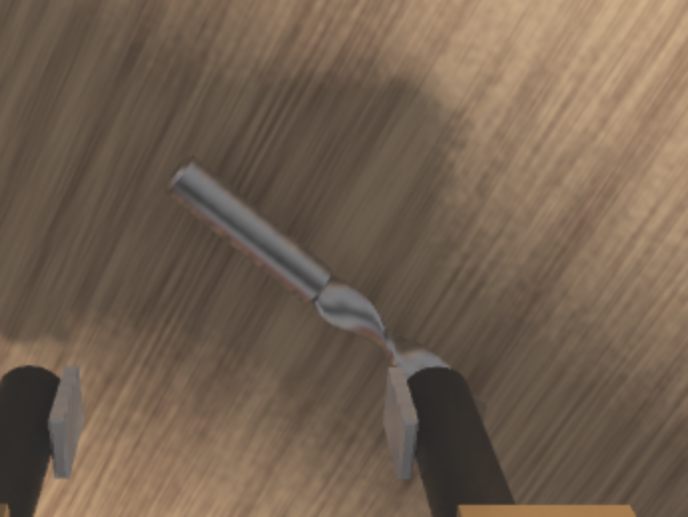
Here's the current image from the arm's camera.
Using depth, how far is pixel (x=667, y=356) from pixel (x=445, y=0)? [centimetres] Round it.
7 cm or so.
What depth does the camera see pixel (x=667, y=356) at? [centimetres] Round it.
Depth: 18 cm.
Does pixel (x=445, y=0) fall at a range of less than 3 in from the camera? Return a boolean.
False
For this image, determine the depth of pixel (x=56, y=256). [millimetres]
Maybe 157 mm.
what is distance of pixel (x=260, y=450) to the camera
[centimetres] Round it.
About 17 cm from the camera.
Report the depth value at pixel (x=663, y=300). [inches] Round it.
Close to 7 in.
